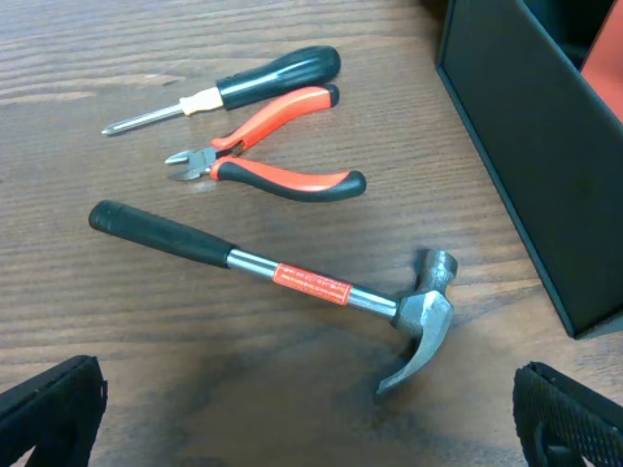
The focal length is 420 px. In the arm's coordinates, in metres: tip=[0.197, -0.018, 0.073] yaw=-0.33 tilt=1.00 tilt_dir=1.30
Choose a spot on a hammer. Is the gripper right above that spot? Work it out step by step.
Hammer: pixel (418, 313)
Where the gripper would land: (324, 426)
Offset right in the picture ≈ 0.040 m
Offset up in the picture ≈ 0.041 m
Picture right, in the arm's axes = (cos(yaw), sin(yaw)) = (cos(-0.33), sin(-0.33)) = (0.946, -0.324)
Picture up, in the arm's axes = (-sin(yaw), cos(yaw)) = (0.324, 0.946)
Move = offset right × picture right + offset up × picture up = 0.040 × (0.946, -0.324) + 0.041 × (0.324, 0.946) = (0.051, 0.026) m
Target = tip + move = (0.197, -0.018) + (0.051, 0.026) = (0.248, 0.008) m
Distance to move = √(0.051² + 0.026²) = 0.057 m
Lined up (within 0.02 m)? 0.057 ≥ 0.02, so no
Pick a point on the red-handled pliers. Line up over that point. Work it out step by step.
Red-handled pliers: pixel (217, 161)
Where the gripper would land: (324, 426)
Offset right in the picture ≈ -0.056 m
Offset up in the picture ≈ 0.129 m
Picture right, in the arm's axes = (cos(yaw), sin(yaw)) = (cos(-0.33), sin(-0.33)) = (0.946, -0.324)
Picture up, in the arm's axes = (-sin(yaw), cos(yaw)) = (0.324, 0.946)
Move = offset right × picture right + offset up × picture up = -0.056 × (0.946, -0.324) + 0.129 × (0.324, 0.946) = (-0.011, 0.140) m
Target = tip + move = (0.197, -0.018) + (-0.011, 0.140) = (0.186, 0.122) m
Distance to move = √((-0.011)² + 0.140²) = 0.140 m
Lined up to begin with (within 0.02 m)? 0.140 ≥ 0.02, so no
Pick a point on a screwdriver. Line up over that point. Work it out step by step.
Screwdriver: pixel (303, 69)
Where the gripper would land: (324, 426)
Offset right in the picture ≈ -0.011 m
Offset up in the picture ≈ 0.192 m
Picture right, in the arm's axes = (cos(yaw), sin(yaw)) = (cos(-0.33), sin(-0.33)) = (0.946, -0.324)
Picture up, in the arm's axes = (-sin(yaw), cos(yaw)) = (0.324, 0.946)
Move = offset right × picture right + offset up × picture up = -0.011 × (0.946, -0.324) + 0.192 × (0.324, 0.946) = (0.052, 0.185) m
Target = tip + move = (0.197, -0.018) + (0.052, 0.185) = (0.249, 0.167) m
Distance to move = √(0.052² + 0.185²) = 0.192 m
Lined up to begin with (within 0.02 m)? 0.192 ≥ 0.02, so no
